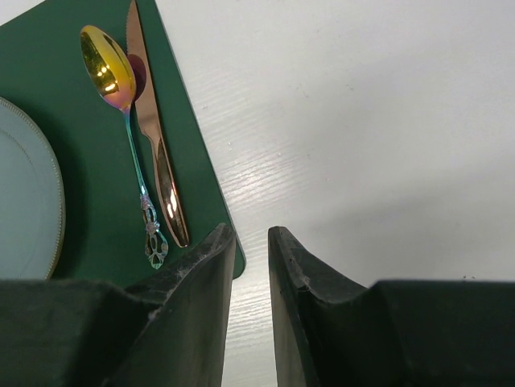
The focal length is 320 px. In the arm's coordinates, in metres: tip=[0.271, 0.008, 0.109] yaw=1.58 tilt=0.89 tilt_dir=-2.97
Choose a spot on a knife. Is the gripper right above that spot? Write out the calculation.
Knife: at (147, 112)
Spot straight below the gripper: (277, 215)
Offset right in the picture ≈ -0.110 m
Offset up in the picture ≈ 0.085 m
Picture right, in the arm's axes = (cos(yaw), sin(yaw)) = (cos(1.58), sin(1.58)) = (-0.009, 1.000)
Picture up, in the arm's axes = (-sin(yaw), cos(yaw)) = (-1.000, -0.009)
Move = offset right * picture right + offset up * picture up = -0.110 * (-0.009, 1.000) + 0.085 * (-1.000, -0.009) = (-0.084, -0.111) m
New position = tip + move = (0.271, 0.008) + (-0.084, -0.111) = (0.187, -0.103) m
Distance to move = sqrt((-0.084)^2 + (-0.111)^2) = 0.139 m
Lined up (within 0.02 m)? 0.139 >= 0.02, so no
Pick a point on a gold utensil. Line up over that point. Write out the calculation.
Gold utensil: at (108, 66)
Spot straight below the gripper: (277, 215)
Offset right in the picture ≈ -0.132 m
Offset up in the picture ≈ 0.117 m
Picture right, in the arm's axes = (cos(yaw), sin(yaw)) = (cos(1.58), sin(1.58)) = (-0.009, 1.000)
Picture up, in the arm's axes = (-sin(yaw), cos(yaw)) = (-1.000, -0.009)
Move = offset right * picture right + offset up * picture up = -0.132 * (-0.009, 1.000) + 0.117 * (-1.000, -0.009) = (-0.116, -0.133) m
New position = tip + move = (0.271, 0.008) + (-0.116, -0.133) = (0.155, -0.125) m
Distance to move = sqrt((-0.116)^2 + (-0.133)^2) = 0.176 m
Lined up before moving (within 0.02 m)? 0.176 >= 0.02, so no
